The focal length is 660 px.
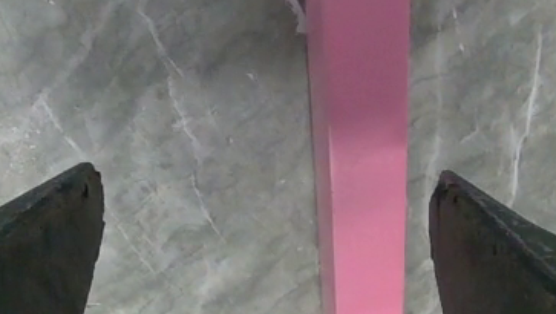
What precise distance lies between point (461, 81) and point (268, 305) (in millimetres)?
93

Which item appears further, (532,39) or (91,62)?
(532,39)

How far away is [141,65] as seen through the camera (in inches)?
6.46

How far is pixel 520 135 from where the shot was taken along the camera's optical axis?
0.199 meters

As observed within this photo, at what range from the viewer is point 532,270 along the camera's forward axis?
0.295 ft

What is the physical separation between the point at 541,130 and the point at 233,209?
0.096m

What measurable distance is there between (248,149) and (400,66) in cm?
5.1

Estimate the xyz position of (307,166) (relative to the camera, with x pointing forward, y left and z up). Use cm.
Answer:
(19.0, -0.9, -0.2)

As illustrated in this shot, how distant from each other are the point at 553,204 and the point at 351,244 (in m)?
0.081

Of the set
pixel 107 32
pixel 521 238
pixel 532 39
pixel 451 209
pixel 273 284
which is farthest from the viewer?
pixel 273 284

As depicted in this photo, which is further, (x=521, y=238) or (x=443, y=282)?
(x=443, y=282)

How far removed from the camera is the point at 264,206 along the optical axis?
0.640 ft

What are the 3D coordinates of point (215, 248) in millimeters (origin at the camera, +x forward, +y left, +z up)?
(200, 18, -27)

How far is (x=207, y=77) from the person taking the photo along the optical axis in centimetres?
16.9

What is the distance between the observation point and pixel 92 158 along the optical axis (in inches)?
6.91

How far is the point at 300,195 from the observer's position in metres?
0.195

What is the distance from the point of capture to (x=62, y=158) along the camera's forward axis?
0.174 m

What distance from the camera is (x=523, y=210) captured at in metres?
0.216

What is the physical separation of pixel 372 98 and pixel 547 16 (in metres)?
0.062

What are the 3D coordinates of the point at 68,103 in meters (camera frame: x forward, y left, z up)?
(0.166, 0.052, 0.014)

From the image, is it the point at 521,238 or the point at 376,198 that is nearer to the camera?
the point at 521,238

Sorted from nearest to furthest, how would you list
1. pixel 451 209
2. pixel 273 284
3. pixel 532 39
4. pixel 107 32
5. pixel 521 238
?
pixel 521 238, pixel 451 209, pixel 107 32, pixel 532 39, pixel 273 284

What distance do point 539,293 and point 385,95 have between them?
7.9 centimetres
